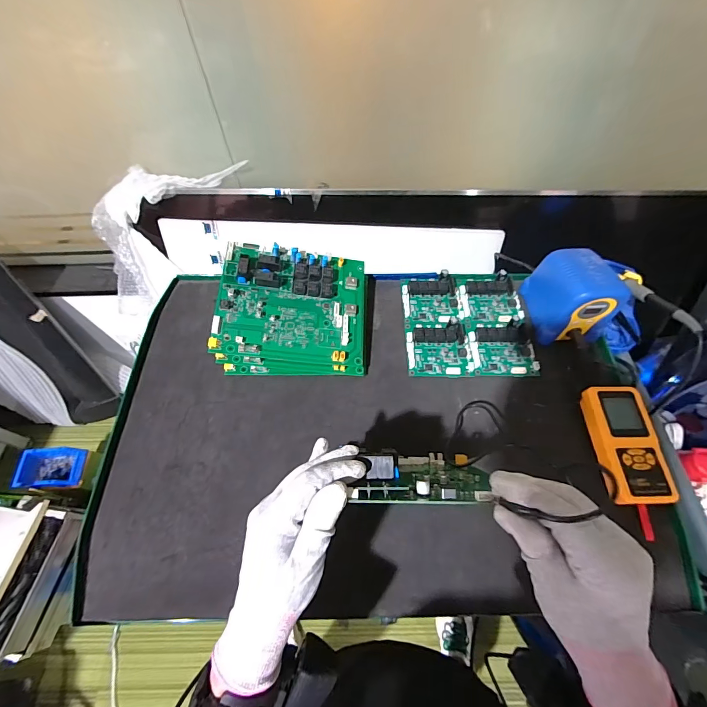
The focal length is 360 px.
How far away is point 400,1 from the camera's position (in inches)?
63.19

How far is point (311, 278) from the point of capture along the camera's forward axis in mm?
512

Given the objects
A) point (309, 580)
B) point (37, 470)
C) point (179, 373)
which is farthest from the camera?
point (37, 470)

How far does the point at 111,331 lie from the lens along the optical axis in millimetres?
1237

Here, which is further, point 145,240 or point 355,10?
point 355,10

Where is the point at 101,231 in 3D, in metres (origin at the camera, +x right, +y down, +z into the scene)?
(-0.586, -0.284, 0.837)

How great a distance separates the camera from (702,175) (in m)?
1.152

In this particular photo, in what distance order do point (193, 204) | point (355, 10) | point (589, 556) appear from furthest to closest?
point (355, 10), point (193, 204), point (589, 556)

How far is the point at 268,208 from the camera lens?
2.774ft

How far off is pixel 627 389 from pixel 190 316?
633 mm

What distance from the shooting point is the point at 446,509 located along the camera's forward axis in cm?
42.1

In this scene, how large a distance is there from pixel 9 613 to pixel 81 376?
0.667 metres

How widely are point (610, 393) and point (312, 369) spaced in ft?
1.302

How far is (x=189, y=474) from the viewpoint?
1.446 feet

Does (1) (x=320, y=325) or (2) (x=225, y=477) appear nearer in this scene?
(2) (x=225, y=477)

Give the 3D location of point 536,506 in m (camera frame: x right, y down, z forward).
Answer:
(0.111, 0.093, 0.218)

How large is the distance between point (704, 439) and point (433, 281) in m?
0.755

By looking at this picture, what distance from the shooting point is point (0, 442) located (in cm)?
119.4

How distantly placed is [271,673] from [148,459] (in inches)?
12.15

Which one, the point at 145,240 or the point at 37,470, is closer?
the point at 145,240

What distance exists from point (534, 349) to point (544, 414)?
0.105 meters

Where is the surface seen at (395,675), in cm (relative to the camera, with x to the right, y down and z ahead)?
(4.1, 32.0, 35.7)

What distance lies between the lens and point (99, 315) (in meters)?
1.187
